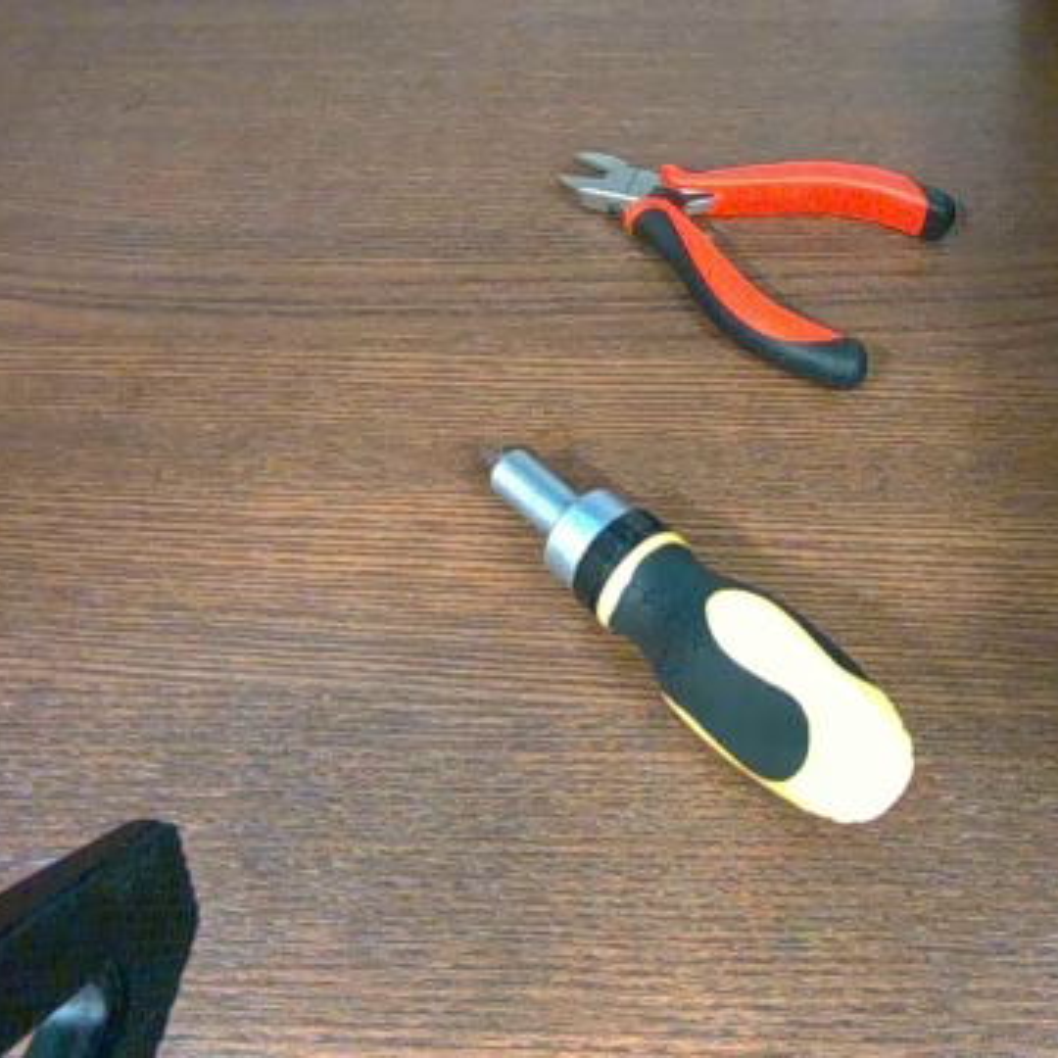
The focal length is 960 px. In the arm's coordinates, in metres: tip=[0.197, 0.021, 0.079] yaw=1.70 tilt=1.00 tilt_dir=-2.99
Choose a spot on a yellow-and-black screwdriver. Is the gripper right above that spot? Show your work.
Yellow-and-black screwdriver: at (771, 692)
Spot straight below the gripper: (657, 979)
Offset right in the picture ~ 0.021 m
Offset up in the picture ~ 0.045 m
Picture right, in the arm's axes = (cos(yaw), sin(yaw)) = (cos(1.70), sin(1.70)) = (-0.129, 0.992)
Picture up, in the arm's axes = (-sin(yaw), cos(yaw)) = (-0.992, -0.129)
Move = offset right * picture right + offset up * picture up = 0.021 * (-0.129, 0.992) + 0.045 * (-0.992, -0.129) = (-0.047, 0.015) m
New position = tip + move = (0.197, 0.021) + (-0.047, 0.015) = (0.150, 0.036) m
Distance to move = sqrt((-0.047)**2 + 0.015**2) = 0.049 m
Lined up (within 0.02 m)? 0.049 >= 0.02, so no
